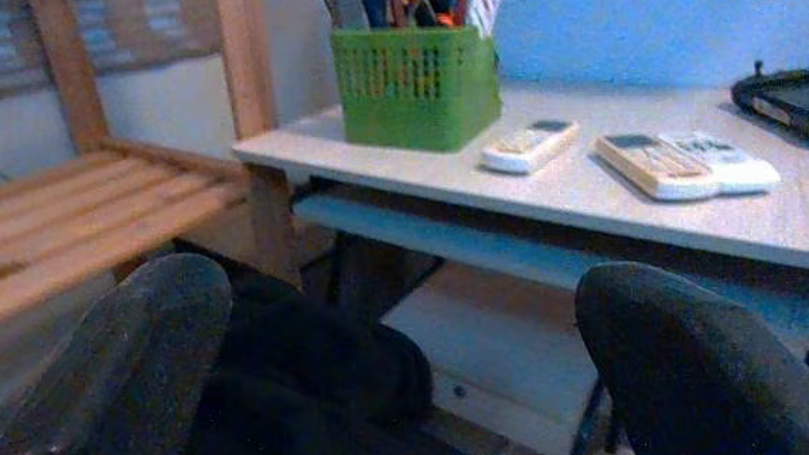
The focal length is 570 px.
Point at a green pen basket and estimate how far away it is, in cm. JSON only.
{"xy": [417, 89], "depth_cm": 55.2}
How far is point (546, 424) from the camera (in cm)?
70.7
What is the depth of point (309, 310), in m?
0.515
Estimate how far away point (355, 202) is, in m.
0.614
